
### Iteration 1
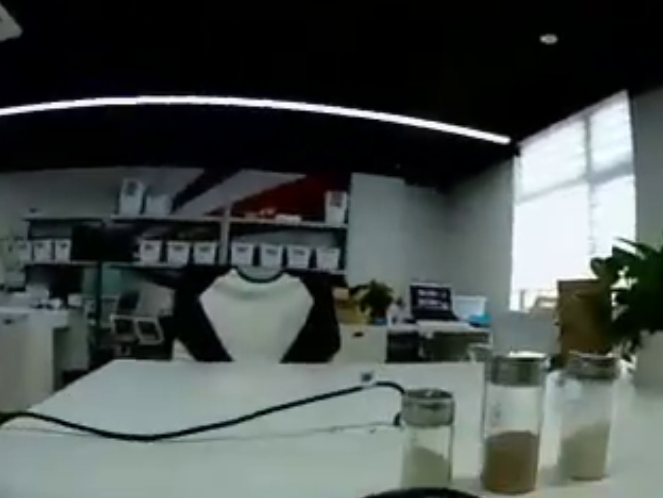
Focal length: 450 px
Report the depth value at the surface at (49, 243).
about 4.8 meters

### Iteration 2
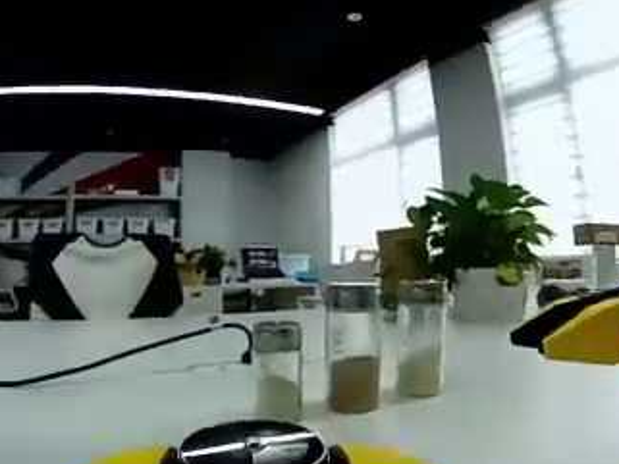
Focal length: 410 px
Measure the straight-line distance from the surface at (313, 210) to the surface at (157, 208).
about 2.0 meters
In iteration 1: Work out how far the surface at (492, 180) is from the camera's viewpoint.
about 4.9 meters
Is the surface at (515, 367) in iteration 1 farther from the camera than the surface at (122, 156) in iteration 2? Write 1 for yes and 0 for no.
0
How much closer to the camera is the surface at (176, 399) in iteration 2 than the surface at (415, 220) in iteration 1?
5.3 meters
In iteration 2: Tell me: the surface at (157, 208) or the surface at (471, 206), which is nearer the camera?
the surface at (471, 206)
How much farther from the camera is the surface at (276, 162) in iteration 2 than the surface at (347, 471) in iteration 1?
5.5 meters
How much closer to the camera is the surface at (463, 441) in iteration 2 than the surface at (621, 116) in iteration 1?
2.6 meters
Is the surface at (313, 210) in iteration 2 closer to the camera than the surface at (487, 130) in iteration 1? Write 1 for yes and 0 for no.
0
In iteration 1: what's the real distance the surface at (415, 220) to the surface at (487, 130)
about 1.8 meters
